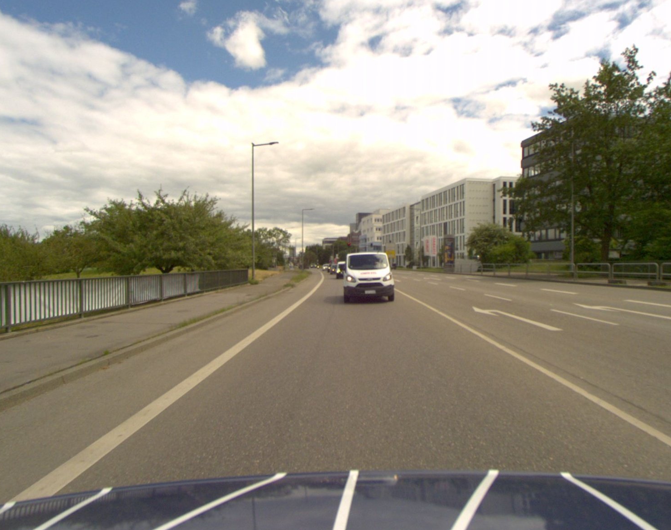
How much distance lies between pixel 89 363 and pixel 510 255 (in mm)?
43128

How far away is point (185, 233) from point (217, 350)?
1812 cm

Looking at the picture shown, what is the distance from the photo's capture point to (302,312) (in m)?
14.1

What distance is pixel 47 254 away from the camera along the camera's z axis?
1372 inches

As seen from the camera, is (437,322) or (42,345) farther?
(437,322)

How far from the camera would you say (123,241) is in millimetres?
26251

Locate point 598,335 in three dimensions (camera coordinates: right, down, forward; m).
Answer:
(5.53, 1.47, 8.37)

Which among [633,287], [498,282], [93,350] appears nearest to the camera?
[93,350]

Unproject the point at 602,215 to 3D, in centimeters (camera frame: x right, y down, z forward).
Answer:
(1930, -357, 2883)

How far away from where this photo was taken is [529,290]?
20.0 m

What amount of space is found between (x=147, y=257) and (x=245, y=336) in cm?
1679

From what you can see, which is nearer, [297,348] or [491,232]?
[297,348]

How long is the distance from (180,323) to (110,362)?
423 centimetres

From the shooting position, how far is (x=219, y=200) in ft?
112

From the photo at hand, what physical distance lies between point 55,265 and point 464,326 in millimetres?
34709

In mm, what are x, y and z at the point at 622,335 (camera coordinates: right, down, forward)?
(5954, 1453, 8253)

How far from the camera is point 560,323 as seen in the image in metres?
9.98

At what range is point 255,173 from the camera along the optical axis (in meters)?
30.0

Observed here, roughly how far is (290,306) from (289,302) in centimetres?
192

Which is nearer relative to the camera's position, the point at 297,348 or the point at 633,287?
the point at 297,348

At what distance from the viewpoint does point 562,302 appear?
1428cm

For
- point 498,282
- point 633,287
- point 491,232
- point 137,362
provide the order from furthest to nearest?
point 491,232 > point 498,282 > point 633,287 > point 137,362

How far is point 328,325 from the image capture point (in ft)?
36.8
